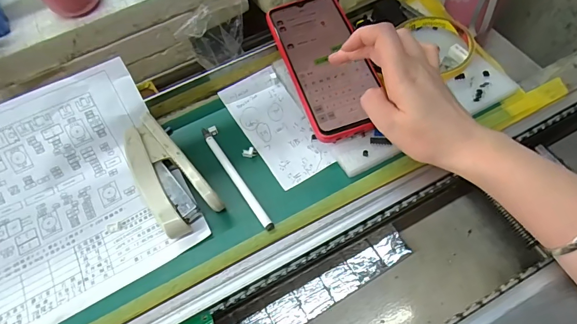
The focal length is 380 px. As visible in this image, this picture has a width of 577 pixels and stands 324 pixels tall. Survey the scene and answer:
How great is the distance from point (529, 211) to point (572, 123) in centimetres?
24.2

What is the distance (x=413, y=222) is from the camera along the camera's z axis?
42.9cm

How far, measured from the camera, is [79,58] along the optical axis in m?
0.45

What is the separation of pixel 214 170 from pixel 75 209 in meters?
0.13

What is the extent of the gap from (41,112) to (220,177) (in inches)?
6.88

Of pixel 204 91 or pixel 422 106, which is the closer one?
pixel 422 106

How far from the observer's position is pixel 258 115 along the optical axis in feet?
1.26

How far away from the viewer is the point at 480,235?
0.42 metres

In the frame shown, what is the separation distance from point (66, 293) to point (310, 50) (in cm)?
30.1

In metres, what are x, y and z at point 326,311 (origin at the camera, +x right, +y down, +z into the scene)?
(0.038, 0.154, 0.387)

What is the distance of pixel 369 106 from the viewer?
29.5cm

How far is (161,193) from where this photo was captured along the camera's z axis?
0.32 metres

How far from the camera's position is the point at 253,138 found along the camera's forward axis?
1.205 ft

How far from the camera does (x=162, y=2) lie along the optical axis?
0.45 m

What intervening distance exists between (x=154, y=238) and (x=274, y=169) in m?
0.12

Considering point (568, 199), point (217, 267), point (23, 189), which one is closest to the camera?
point (568, 199)

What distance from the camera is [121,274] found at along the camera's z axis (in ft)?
1.01

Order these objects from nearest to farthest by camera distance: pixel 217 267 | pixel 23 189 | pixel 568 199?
pixel 568 199 → pixel 217 267 → pixel 23 189

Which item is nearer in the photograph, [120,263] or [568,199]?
[568,199]

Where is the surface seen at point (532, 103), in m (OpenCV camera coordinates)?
(0.233, -0.056, 0.362)

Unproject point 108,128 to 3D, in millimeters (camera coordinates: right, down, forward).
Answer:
(-172, -32, 361)

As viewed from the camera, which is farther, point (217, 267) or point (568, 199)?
point (217, 267)

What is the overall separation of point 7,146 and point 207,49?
0.791ft
